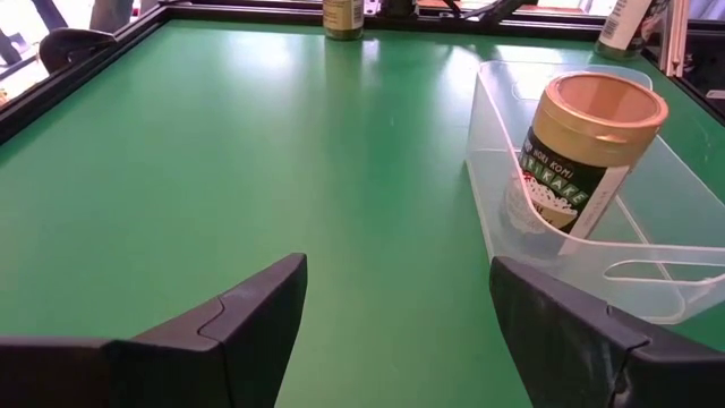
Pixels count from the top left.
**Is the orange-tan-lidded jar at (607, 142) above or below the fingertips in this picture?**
The orange-tan-lidded jar at (607, 142) appears above the fingertips in the picture.

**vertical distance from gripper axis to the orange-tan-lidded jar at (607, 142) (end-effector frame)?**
I'd say 26 mm up.

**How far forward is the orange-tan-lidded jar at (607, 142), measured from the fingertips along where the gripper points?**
Approximately 72 mm.

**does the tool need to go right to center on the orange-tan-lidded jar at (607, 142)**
Yes

